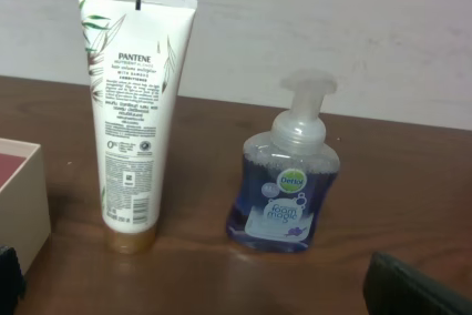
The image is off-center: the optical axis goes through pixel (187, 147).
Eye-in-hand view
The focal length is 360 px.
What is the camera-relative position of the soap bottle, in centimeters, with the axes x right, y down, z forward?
8.1, 1.1, 28.1
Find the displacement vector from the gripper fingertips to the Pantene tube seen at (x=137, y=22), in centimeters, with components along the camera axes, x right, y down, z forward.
-3.1, -11.4, 13.4
